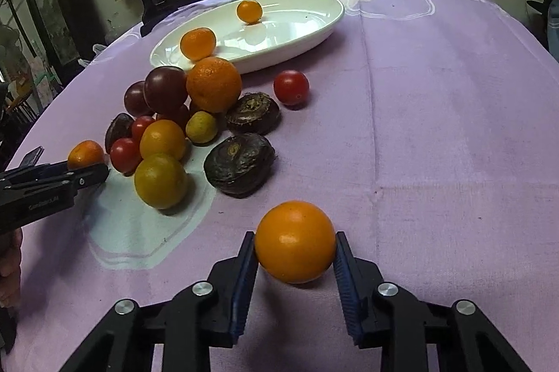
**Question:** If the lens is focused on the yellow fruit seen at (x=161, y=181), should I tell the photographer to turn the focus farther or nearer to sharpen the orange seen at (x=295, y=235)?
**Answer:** Nearer.

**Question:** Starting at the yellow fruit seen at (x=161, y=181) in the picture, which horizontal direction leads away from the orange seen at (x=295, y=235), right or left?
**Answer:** Left.

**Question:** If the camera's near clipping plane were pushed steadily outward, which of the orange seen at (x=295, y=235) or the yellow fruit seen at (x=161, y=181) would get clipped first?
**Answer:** The orange.

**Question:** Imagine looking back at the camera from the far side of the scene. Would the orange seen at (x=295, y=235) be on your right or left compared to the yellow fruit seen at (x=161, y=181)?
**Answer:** Left.

